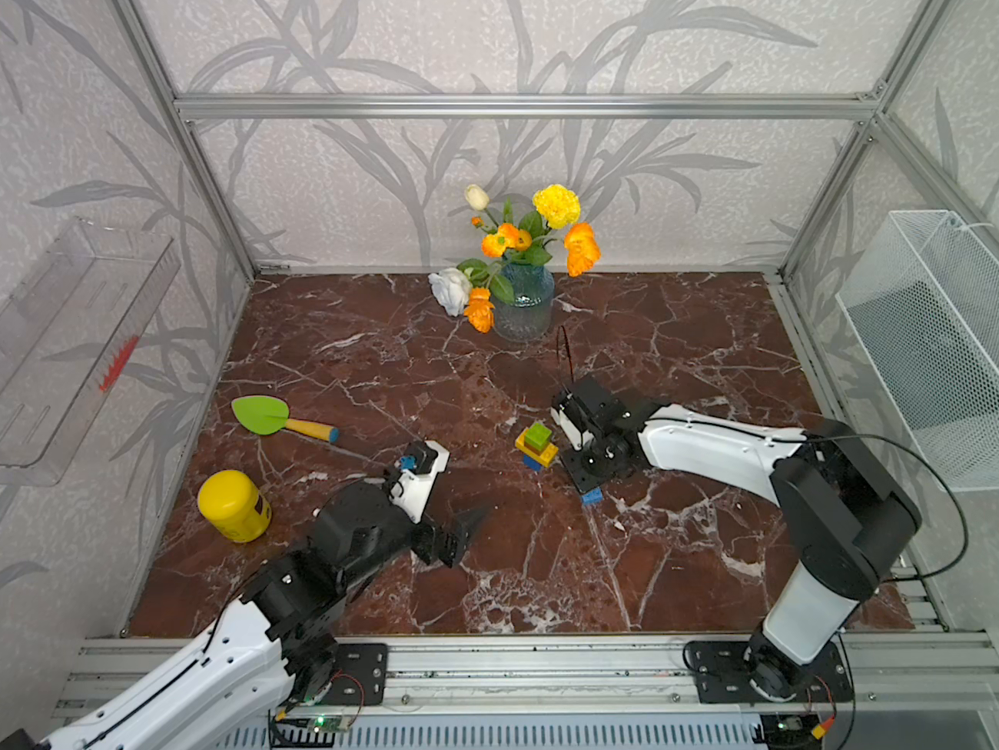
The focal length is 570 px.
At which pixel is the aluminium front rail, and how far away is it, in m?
(920, 675), 0.767 m
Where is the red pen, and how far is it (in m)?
(116, 366), 0.680 m
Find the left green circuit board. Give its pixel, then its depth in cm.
(319, 722), 71.8 cm
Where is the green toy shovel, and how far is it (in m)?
(260, 415), 1.004 m
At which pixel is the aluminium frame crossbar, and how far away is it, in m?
(182, 109), 0.950 m
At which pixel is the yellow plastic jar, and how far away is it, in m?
(230, 500), 0.799 m
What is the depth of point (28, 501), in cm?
69.6
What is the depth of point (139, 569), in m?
0.889
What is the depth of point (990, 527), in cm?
77.8
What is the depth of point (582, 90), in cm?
96.7
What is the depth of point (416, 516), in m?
0.681
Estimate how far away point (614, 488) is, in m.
0.920
